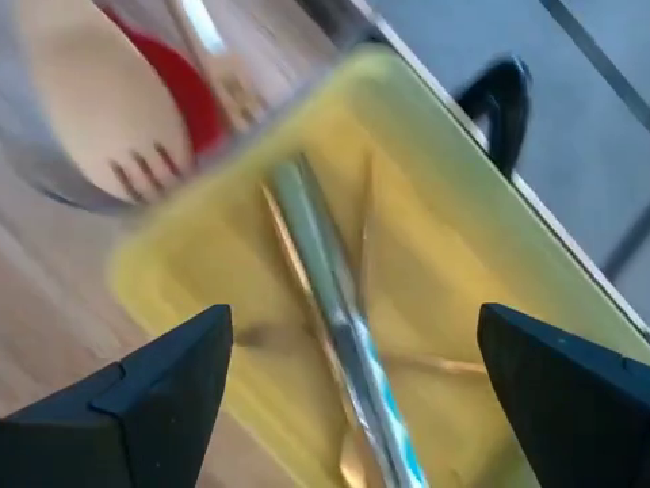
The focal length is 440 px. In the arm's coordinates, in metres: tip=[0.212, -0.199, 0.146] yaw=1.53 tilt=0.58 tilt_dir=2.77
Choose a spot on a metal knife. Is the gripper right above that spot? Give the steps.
Metal knife: pixel (333, 319)
Going straight down, the gripper lands at: (281, 323)
Offset right in the image ≈ 0.032 m
Offset up in the image ≈ 0.002 m
Image right, in the arm's axes = (cos(yaw), sin(yaw)) = (cos(1.53), sin(1.53)) = (0.041, 0.999)
Image up, in the arm's axes = (-sin(yaw), cos(yaw)) = (-0.999, 0.041)
Move = offset right * image right + offset up * image up = 0.032 * (0.041, 0.999) + 0.002 * (-0.999, 0.041) = (-0.001, 0.032) m
Goal = tip + move = (0.212, -0.199) + (-0.001, 0.032) = (0.211, -0.167) m
Length of the move = sqrt((-0.001)^2 + 0.032^2) = 0.032 m
Lined up (within 0.02 m)? 0.032 >= 0.02, so no
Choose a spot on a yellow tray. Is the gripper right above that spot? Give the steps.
Yellow tray: pixel (474, 271)
Going straight down, the gripper lands at: (281, 323)
Offset right in the image ≈ 0.131 m
Offset up in the image ≈ 0.035 m
Image right, in the arm's axes = (cos(yaw), sin(yaw)) = (cos(1.53), sin(1.53)) = (0.041, 0.999)
Image up, in the arm's axes = (-sin(yaw), cos(yaw)) = (-0.999, 0.041)
Move = offset right * image right + offset up * image up = 0.131 * (0.041, 0.999) + 0.035 * (-0.999, 0.041) = (-0.030, 0.132) m
Goal = tip + move = (0.212, -0.199) + (-0.030, 0.132) = (0.182, -0.067) m
Length of the move = sqrt((-0.030)^2 + 0.132^2) = 0.135 m
Lined up (within 0.02 m)? 0.135 >= 0.02, so no
